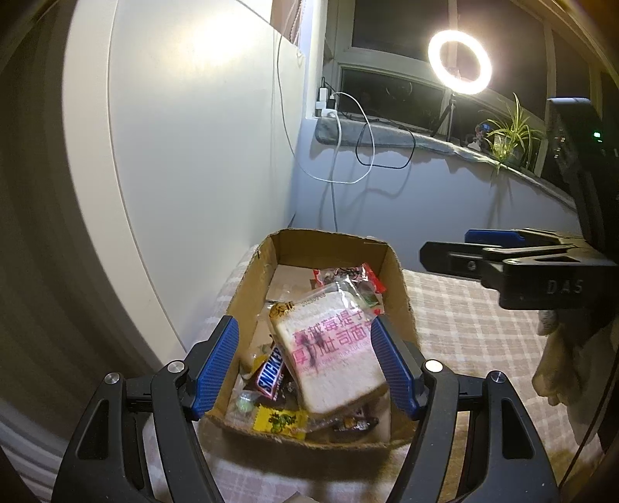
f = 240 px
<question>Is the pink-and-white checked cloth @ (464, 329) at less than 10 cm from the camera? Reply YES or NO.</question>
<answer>NO</answer>
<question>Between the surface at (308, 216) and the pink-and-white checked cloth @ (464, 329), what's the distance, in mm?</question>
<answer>627</answer>
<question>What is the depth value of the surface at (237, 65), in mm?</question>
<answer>223</answer>
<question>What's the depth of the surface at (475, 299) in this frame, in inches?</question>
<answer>12.5</answer>
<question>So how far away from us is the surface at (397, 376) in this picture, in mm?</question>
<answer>76</answer>
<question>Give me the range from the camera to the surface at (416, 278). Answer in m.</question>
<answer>0.353</answer>
